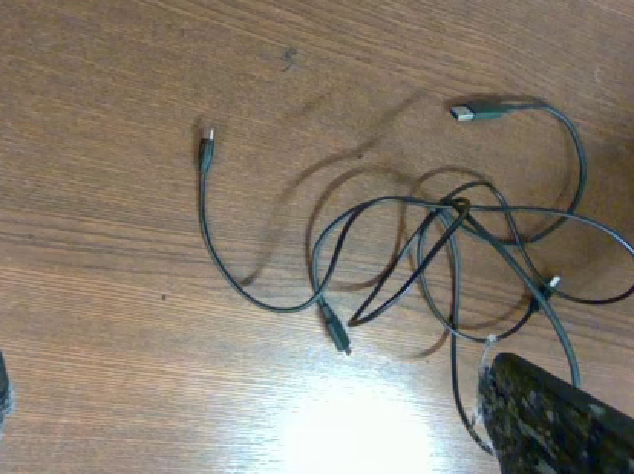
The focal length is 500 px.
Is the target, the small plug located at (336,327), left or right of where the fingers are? Confirmed: right.
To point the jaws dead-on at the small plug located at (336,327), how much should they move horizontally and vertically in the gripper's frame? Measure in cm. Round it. Aligning the claw with the small plug located at (336,327) in the tool frame takes 6 centimeters to the right and 17 centimeters down.
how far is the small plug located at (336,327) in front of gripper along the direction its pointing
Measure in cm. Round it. The small plug located at (336,327) is 21 centimeters ahead.
